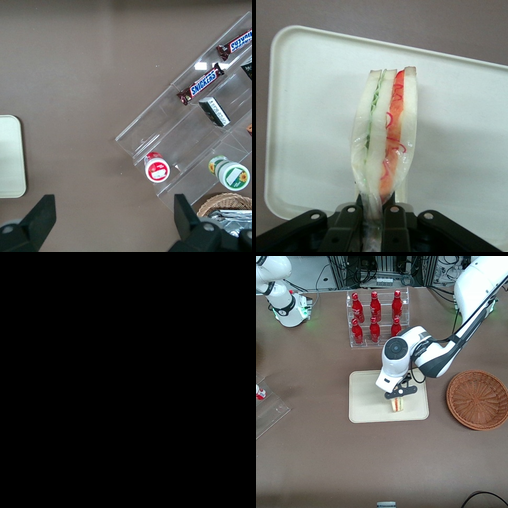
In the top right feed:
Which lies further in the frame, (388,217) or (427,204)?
(427,204)

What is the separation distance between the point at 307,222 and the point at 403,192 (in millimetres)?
71

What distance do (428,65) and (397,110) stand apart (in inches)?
4.94

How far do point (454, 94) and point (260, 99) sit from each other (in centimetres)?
25.9

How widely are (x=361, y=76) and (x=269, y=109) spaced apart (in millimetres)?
132

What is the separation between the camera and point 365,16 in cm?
25.2

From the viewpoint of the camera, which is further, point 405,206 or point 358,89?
point 358,89

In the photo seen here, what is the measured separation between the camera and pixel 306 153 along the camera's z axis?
29.3 cm

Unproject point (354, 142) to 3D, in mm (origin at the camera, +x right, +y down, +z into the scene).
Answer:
(-21, 12, 154)

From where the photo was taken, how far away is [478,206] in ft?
0.957

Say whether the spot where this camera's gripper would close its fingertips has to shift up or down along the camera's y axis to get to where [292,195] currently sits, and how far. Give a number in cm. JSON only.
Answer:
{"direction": "down", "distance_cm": 4.8}

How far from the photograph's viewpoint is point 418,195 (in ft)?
0.967

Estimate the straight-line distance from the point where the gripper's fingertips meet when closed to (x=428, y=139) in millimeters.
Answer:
136

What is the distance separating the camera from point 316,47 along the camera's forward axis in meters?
0.263

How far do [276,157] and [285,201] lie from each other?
0.227 ft

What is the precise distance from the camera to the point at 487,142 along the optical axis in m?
0.271

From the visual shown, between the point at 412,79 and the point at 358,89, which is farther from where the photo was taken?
the point at 358,89

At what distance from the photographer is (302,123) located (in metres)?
0.285

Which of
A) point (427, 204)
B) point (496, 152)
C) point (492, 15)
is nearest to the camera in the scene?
point (492, 15)

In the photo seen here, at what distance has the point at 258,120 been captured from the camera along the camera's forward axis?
0.953ft

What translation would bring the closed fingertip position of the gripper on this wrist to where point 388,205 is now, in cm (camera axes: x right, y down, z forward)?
(0.6, -0.5, -3.7)

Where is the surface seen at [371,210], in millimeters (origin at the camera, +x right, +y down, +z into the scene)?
(-7, 57, 137)

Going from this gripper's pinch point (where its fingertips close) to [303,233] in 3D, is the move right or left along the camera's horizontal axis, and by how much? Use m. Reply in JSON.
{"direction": "left", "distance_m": 0.036}

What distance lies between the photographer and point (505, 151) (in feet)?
0.891

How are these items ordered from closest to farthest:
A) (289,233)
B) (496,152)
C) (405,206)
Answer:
(289,233) < (405,206) < (496,152)

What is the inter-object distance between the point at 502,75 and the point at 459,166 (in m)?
0.133

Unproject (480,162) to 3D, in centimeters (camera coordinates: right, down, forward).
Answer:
(13.8, 5.2, 27.8)
